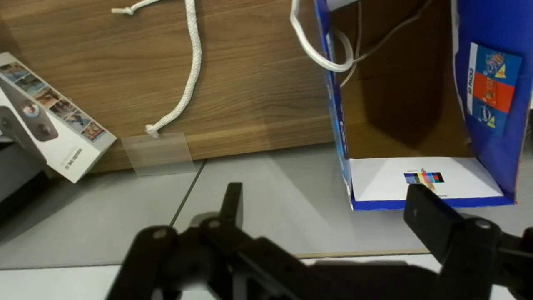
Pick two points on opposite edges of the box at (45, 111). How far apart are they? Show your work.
True size ≈ 12.3 cm
Opposite edges: (20, 145), (60, 93)
Size in pixels = √((60 − 20)² + (145 − 93)²) = 66 px
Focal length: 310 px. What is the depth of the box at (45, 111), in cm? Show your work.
Distance from the camera = focal length × true size / size in pixels = 310 × 12.3 / 66 = 57.8 cm
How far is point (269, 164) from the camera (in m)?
0.58
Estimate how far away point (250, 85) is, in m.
0.53
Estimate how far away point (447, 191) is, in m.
0.33
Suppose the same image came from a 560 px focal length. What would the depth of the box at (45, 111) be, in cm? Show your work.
Distance from the camera = focal length × true size / size in pixels = 560 × 12.3 / 66 = 104.4 cm
